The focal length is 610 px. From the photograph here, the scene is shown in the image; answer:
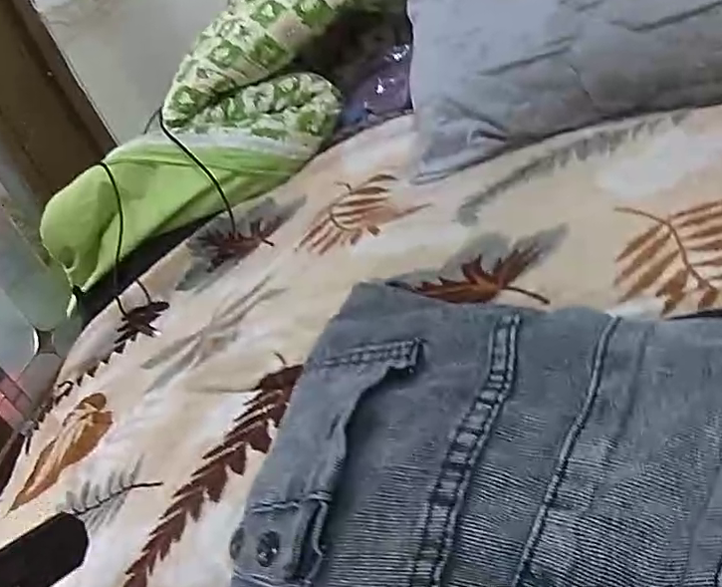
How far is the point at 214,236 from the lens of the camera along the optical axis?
28.73 inches

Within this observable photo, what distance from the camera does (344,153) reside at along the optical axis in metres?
0.74

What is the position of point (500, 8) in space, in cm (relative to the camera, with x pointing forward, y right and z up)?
(53.9, 11.2, 28.1)

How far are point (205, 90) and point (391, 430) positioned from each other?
64.4 cm

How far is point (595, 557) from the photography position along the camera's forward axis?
0.16 metres

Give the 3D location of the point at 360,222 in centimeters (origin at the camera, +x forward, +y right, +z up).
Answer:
(58.6, -0.3, 6.7)

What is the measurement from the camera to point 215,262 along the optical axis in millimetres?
718

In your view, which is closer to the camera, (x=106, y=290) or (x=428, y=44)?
(x=428, y=44)

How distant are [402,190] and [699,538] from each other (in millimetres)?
501

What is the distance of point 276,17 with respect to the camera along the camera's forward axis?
0.72 metres

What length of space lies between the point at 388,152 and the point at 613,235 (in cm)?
37.3

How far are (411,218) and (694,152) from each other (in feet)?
0.80

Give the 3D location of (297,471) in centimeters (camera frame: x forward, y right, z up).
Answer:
(24.0, -2.7, -7.0)

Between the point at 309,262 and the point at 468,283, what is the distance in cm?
19.8

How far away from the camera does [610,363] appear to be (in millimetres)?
205

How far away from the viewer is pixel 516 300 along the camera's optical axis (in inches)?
14.25

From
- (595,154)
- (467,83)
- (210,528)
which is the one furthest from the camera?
(467,83)

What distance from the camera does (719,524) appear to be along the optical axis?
0.14 m

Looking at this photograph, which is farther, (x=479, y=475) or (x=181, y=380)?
(x=181, y=380)

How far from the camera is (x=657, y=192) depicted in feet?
1.28

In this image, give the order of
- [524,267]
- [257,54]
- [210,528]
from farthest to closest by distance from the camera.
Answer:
[257,54] > [524,267] > [210,528]

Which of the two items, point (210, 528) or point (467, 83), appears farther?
point (467, 83)

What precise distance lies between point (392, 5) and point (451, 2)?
196 mm
